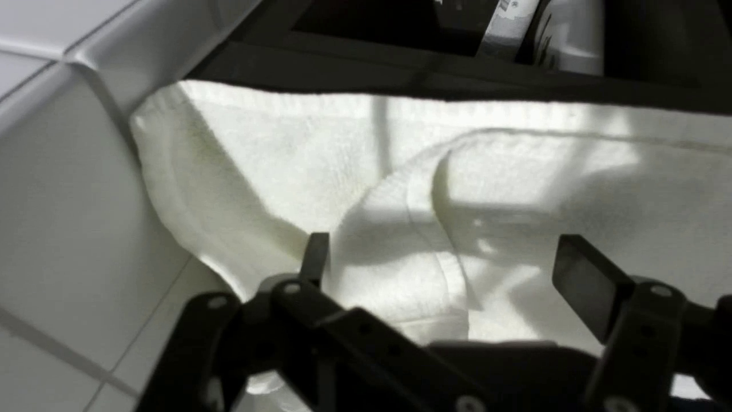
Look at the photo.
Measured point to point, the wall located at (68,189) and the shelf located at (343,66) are 4.7 in apart.
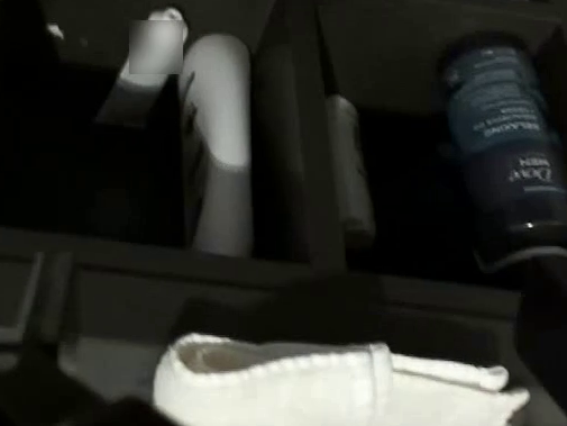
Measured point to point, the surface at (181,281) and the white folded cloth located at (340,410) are 3.8 in apart.
